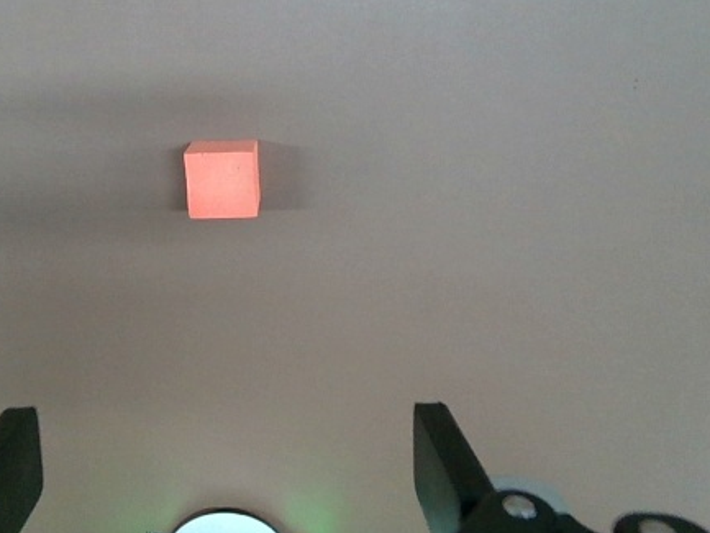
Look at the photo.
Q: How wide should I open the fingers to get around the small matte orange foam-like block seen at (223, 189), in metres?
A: 0.062
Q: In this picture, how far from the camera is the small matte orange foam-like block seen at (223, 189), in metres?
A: 0.557
